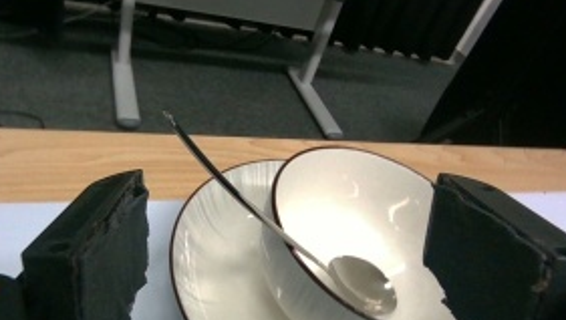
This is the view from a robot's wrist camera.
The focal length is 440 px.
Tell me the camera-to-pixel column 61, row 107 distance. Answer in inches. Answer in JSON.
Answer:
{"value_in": 52.2}
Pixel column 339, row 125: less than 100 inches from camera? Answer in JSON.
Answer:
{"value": true}
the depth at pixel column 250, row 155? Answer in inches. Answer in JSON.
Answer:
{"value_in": 14.7}
